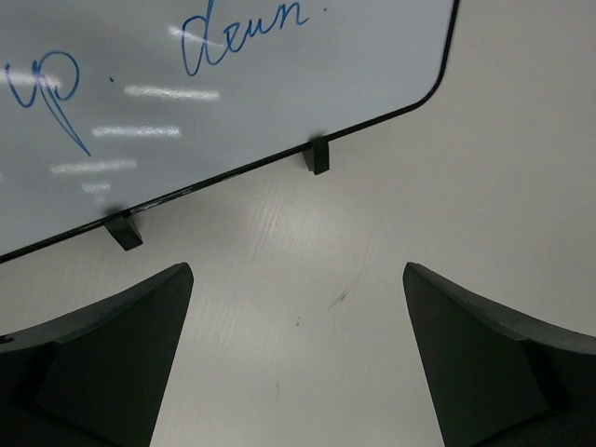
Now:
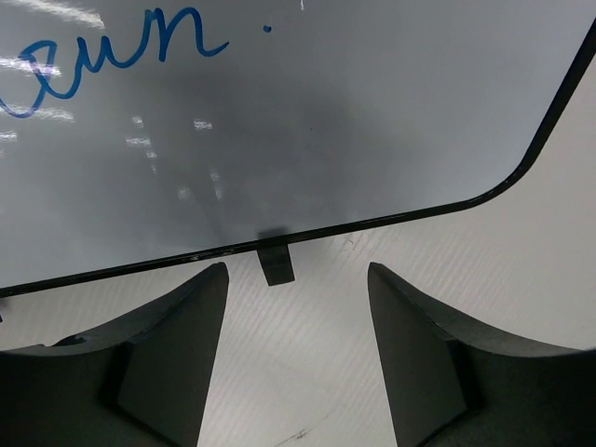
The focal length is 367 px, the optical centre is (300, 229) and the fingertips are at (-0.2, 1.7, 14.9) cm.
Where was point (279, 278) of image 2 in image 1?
[320, 169]
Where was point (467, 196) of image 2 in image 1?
[413, 101]
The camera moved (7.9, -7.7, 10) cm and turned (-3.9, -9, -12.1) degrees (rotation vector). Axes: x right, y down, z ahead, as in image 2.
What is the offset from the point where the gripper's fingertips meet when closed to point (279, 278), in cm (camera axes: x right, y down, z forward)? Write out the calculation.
Same point in image 1: (320, 169)
Lens distortion: small
With the camera's turn undone = (320, 169) rotated by (3.9, 9, 12.1) degrees = (395, 153)
Disparity in y = 153 − 278 = -125 px
Pixels from centre = 153 − 229 = -76 px
Depth = (focal length × move down − pixels from centre × move ahead) ÷ disparity = (367 × (-7.7) − (-76) × 10) ÷ (-125) = (-2825.9 − (-760)) ÷ (-125) = -2065.9 ÷ (-125) = 16.5 cm
Right of the camera = (x − centre x) × depth ÷ focal length = (279 − 300) × 16.5 ÷ 367 = -0.9 cm
Down from the camera = (y − centre y) × depth ÷ focal length = (278 − 229) × 16.5 ÷ 367 = 2.2 cm
From the fingertips = (right, down, depth) − fingertips = (-0.9, 2.2, 16.5) − (-0.2, 1.7, 14.9) = (-0.7, 0.5, 1.6) cm
If I closed now, would that point be between the fingertips? maybe
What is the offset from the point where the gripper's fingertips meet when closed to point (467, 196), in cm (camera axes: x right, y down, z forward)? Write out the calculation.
Same point in image 1: (413, 101)
Lens distortion: small
With the camera's turn undone = (413, 101) rotated by (3.9, 9, 12.1) degrees = (514, 98)
Disparity in y = 98 − 196 = -98 px
Pixels from centre = 98 − 229 = -131 px
Depth = (focal length × move down − pixels from centre × move ahead) ÷ disparity = (367 × (-7.7) − (-131) × 10) ÷ (-98) = (-2825.9 − (-1310)) ÷ (-98) = -1515.9 ÷ (-98) = 15.5 cm
Right of the camera = (x − centre x) × depth ÷ focal length = (467 − 300) × 15.5 ÷ 367 = 7.1 cm
Down from the camera = (y − centre y) × depth ÷ focal length = (196 − 229) × 15.5 ÷ 367 = -1.4 cm
From the fingertips = (right, down, depth) − fingertips = (7.1, -1.4, 15.5) − (-0.2, 1.7, 14.9) = (7.3, -3.1, 0.6) cm
If I closed now, would that point be between the fingertips? no
